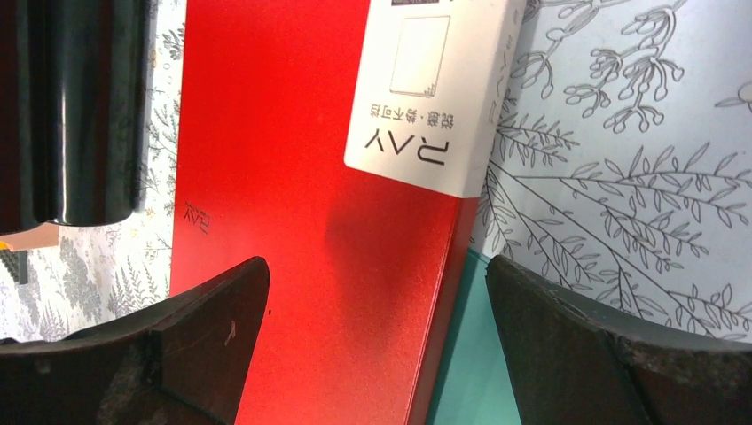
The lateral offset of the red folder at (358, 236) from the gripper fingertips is 8 mm left.
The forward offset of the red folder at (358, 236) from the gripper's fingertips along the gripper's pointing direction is 16 mm.
